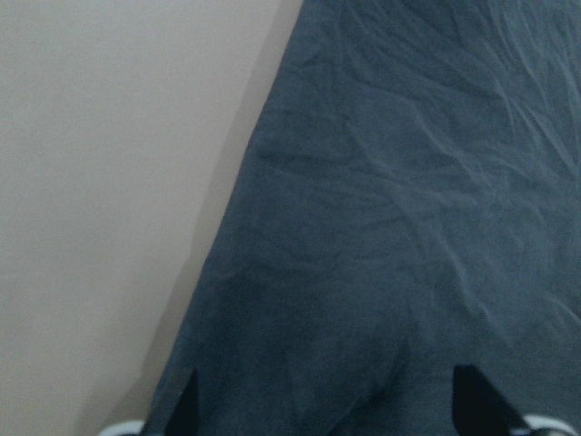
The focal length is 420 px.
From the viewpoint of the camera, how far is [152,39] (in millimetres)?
203

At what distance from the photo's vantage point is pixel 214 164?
0.690 feet

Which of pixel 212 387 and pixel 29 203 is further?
pixel 212 387

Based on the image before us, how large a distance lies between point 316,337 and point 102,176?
0.421ft

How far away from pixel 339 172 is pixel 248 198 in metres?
0.06

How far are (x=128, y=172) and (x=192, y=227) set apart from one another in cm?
3.8

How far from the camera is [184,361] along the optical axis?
0.604 ft

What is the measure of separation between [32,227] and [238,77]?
12.5 cm

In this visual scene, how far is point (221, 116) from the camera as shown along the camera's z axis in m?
0.22

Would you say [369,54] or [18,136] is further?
[369,54]

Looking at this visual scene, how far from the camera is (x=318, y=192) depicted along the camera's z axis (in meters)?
0.24

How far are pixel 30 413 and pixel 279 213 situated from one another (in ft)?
0.44

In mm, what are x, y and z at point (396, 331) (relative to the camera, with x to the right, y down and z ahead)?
(60, 64, 241)

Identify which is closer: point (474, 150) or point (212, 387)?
point (212, 387)

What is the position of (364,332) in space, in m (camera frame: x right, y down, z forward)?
(0.040, 0.062, 0.230)

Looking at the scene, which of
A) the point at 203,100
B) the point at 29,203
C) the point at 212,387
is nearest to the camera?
the point at 29,203

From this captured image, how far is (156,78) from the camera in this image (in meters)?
0.20

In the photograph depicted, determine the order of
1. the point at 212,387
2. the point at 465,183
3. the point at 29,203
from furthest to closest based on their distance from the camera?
1. the point at 465,183
2. the point at 212,387
3. the point at 29,203

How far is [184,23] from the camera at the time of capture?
214mm

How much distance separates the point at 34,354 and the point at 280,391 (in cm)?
10.8

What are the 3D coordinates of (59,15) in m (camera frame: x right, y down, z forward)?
(-0.100, -0.088, 0.181)

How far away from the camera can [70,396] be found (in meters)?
0.16

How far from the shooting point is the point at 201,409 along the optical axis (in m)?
0.19
